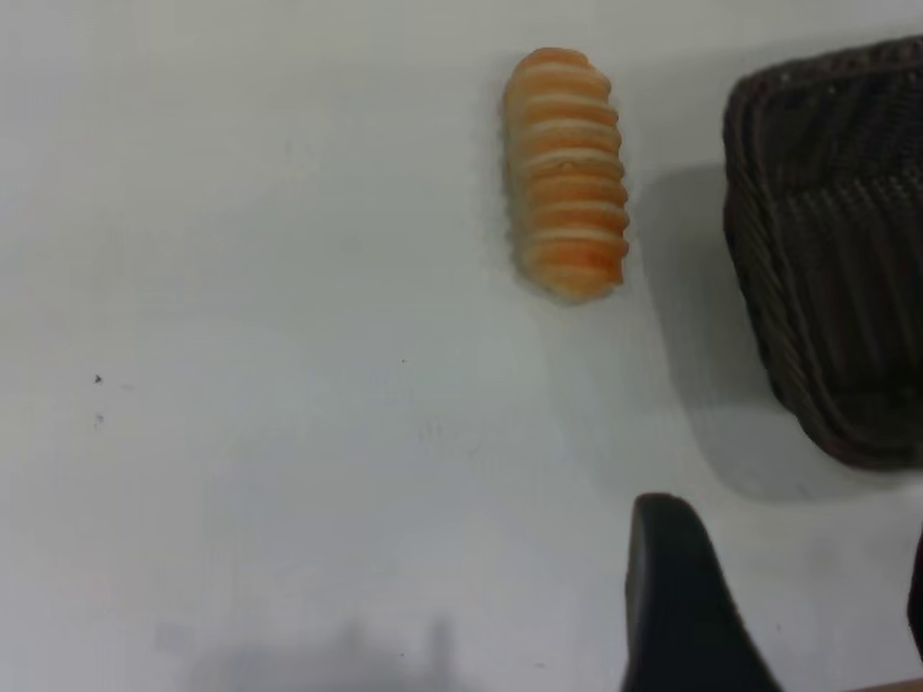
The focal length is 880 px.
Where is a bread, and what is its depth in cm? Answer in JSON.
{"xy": [566, 173], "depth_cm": 47.1}
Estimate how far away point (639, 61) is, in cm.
55.1
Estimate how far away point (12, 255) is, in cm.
46.2
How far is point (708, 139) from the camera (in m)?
0.541
